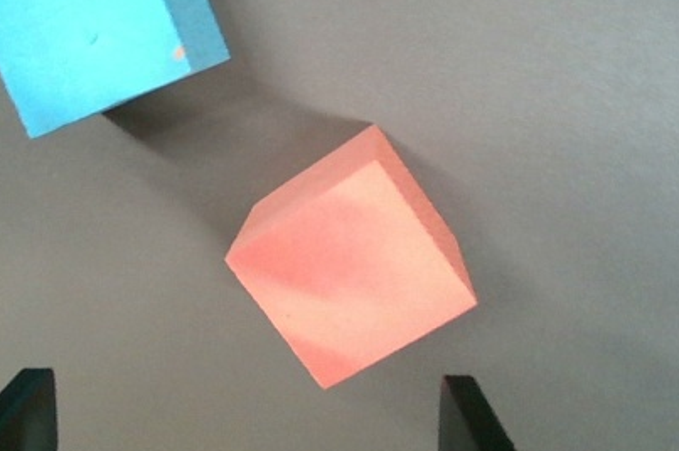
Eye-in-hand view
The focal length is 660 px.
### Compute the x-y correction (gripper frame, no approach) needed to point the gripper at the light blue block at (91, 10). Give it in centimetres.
You'd move 5.1 centimetres left and 10.5 centimetres up.

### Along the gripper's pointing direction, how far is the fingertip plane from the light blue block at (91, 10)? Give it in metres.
It's 0.047 metres.

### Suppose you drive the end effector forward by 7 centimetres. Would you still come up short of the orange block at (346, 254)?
No.

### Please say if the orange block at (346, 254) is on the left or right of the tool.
Right, I think.

